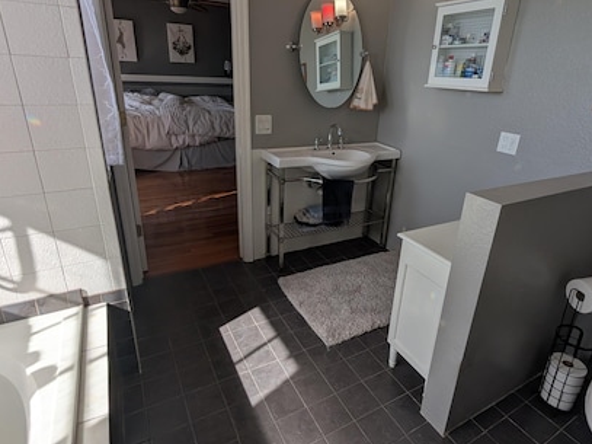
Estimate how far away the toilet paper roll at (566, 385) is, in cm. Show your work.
Edges: (572, 355), (552, 407)
Actual span ≈ 25.6 cm
Apparent span = √((572 − 552)² + (407 − 355)²) = 56 px
Focal length ≈ 350 px
Depth = focal length × actual span ÷ apparent span = 350 × 25.6 ÷ 56 = 160.0 cm
